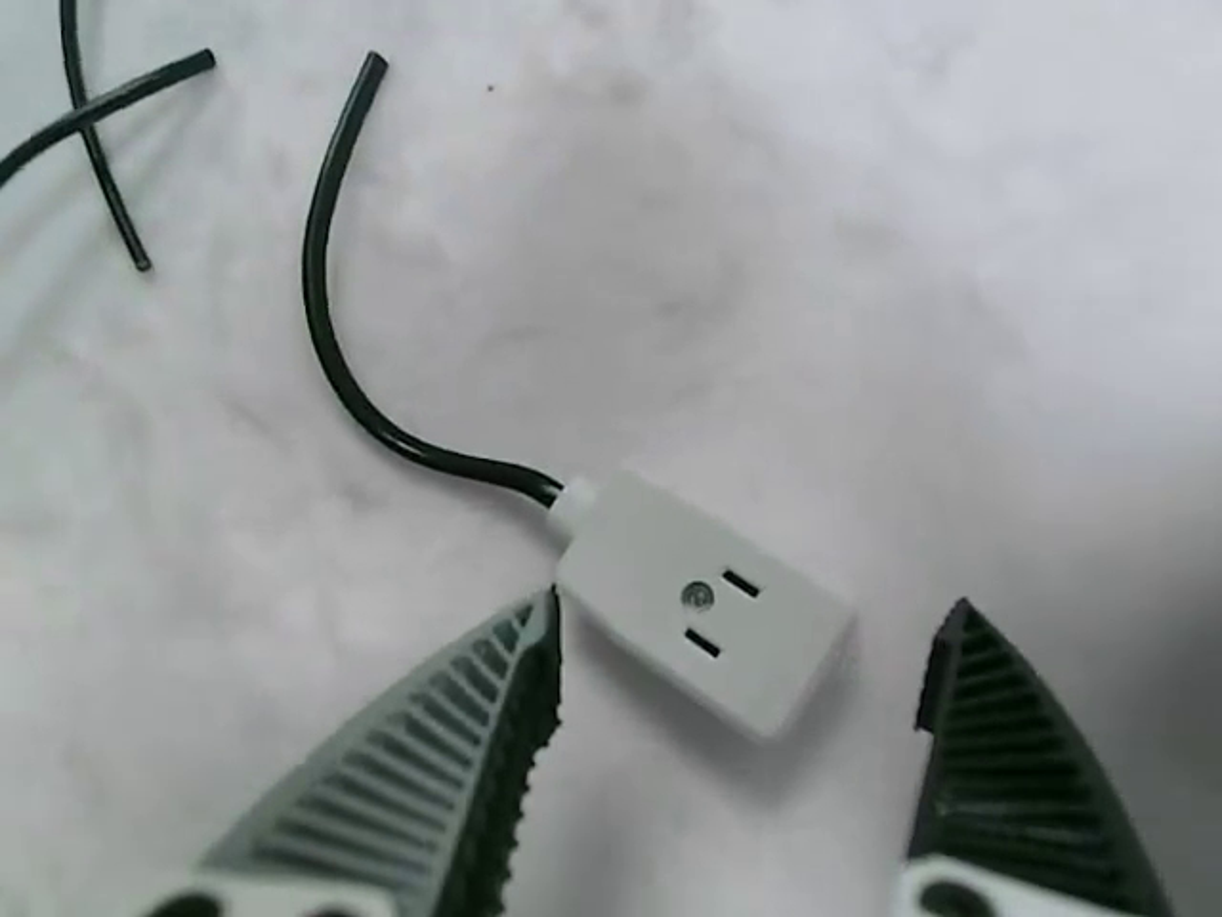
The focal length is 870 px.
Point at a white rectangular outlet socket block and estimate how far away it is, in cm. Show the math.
Location: (680, 591)
Opposite edges: (559, 501), (816, 684)
Size in the image = √((816 - 559)² + (684 - 501)²) = 315 px
Actual size ≈ 5.1 cm
Depth = focal length · actual size / size in the image = 870 · 5.1 / 315 = 14.1 cm
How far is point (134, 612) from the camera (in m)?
0.17
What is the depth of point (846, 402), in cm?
15.2
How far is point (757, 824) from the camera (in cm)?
15.3
